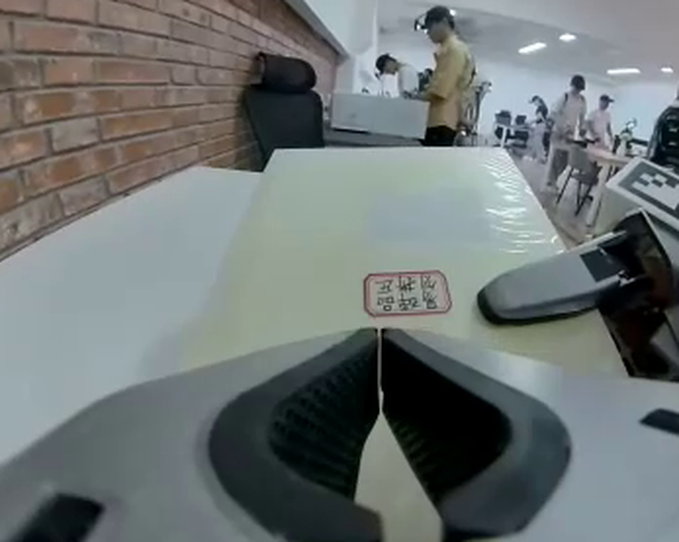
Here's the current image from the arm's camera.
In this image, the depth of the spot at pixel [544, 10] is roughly 197.8 cm.
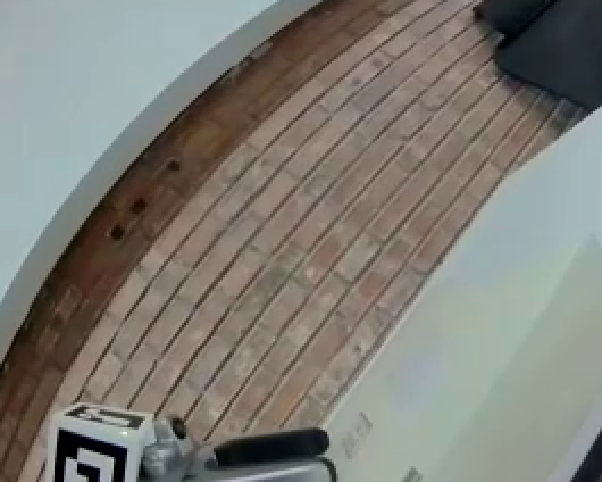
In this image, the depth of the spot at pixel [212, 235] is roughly 77.9 cm.
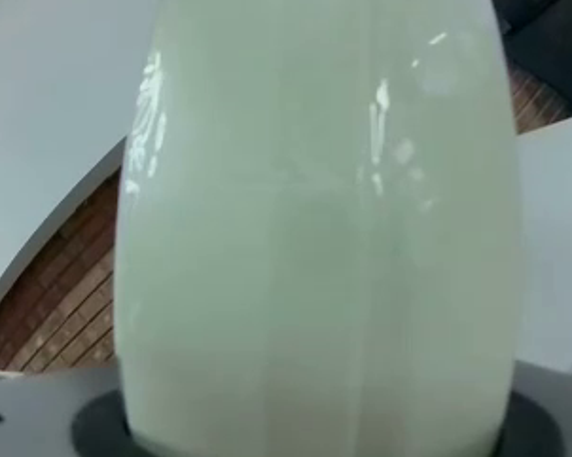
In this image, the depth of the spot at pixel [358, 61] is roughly 5.5 cm.
